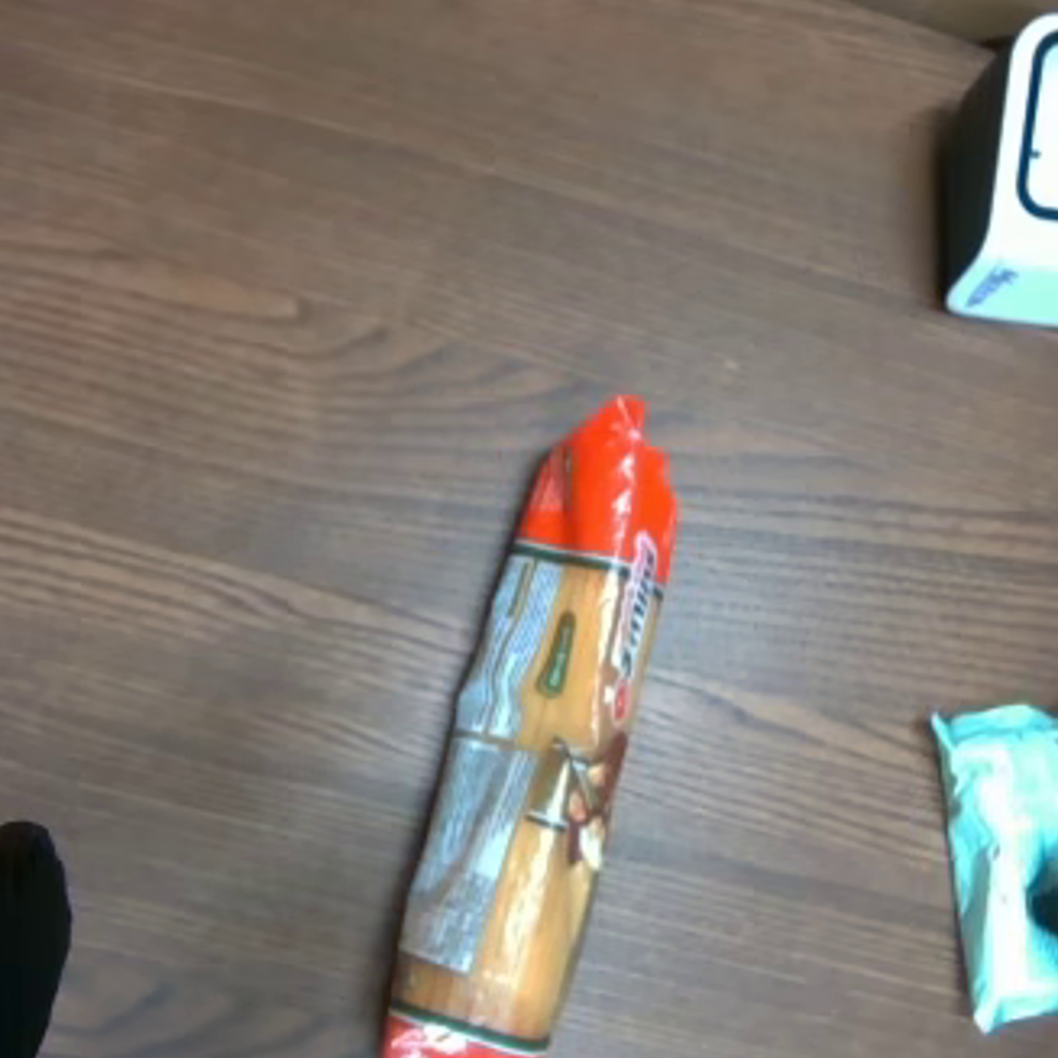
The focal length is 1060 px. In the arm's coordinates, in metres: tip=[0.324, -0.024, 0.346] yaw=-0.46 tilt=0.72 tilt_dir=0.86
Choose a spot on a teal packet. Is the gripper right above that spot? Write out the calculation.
Teal packet: pixel (1020, 752)
Going straight down, the gripper lands at: (416, 797)
Offset right in the image ~ 0.260 m
Offset up in the image ~ 0.021 m
Image right, in the arm's axes = (cos(yaw), sin(yaw)) = (cos(-0.46), sin(-0.46)) = (0.896, -0.444)
Image up, in the arm's axes = (-sin(yaw), cos(yaw)) = (0.444, 0.896)
Move = offset right * image right + offset up * image up = 0.260 * (0.896, -0.444) + 0.021 * (0.444, 0.896) = (0.242, -0.097) m
New position = tip + move = (0.324, -0.024) + (0.242, -0.097) = (0.566, -0.121) m
Length of the move = sqrt(0.242**2 + (-0.097)**2) = 0.261 m
Lined up (within 0.02 m)? 0.261 >= 0.02, so no
